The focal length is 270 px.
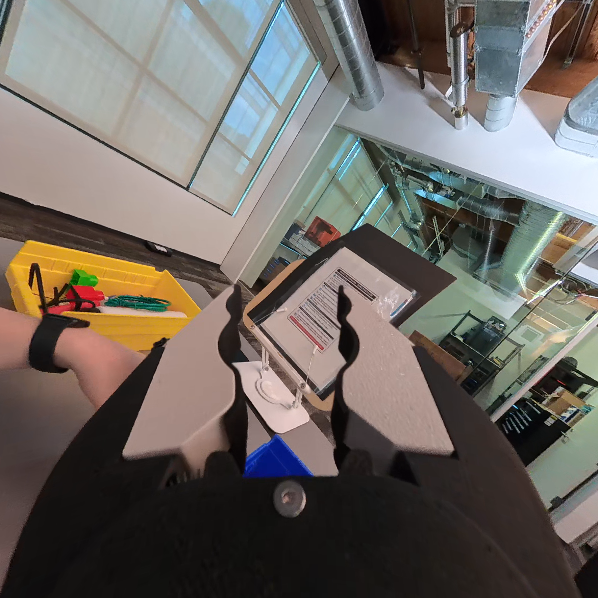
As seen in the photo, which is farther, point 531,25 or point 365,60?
point 365,60

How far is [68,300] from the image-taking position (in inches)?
18.06

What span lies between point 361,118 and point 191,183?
2119mm

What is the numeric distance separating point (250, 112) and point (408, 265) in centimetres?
328.4

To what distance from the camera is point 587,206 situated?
2136 mm

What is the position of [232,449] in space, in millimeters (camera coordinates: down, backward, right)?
(243, -424, -105)

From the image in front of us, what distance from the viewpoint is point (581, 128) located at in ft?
6.616

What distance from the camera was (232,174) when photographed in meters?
3.396

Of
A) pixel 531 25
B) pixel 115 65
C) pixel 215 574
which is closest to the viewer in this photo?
pixel 215 574

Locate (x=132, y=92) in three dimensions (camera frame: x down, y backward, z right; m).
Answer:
(-1.749, -2.363, -1.415)

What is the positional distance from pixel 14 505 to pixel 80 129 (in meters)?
2.963

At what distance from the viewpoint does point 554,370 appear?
4.648m

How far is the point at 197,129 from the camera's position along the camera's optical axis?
2.859 meters

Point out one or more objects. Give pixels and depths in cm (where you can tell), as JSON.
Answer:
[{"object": "black wristband", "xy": [48, 343], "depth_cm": 26.8}, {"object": "white stand", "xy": [285, 409], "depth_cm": 68.6}, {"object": "yellow bin", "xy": [109, 307]}]

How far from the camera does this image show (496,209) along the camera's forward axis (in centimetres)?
384.5

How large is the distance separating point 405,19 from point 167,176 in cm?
295.2

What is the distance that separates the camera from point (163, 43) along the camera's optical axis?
2.328 metres

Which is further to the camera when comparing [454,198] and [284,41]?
[454,198]
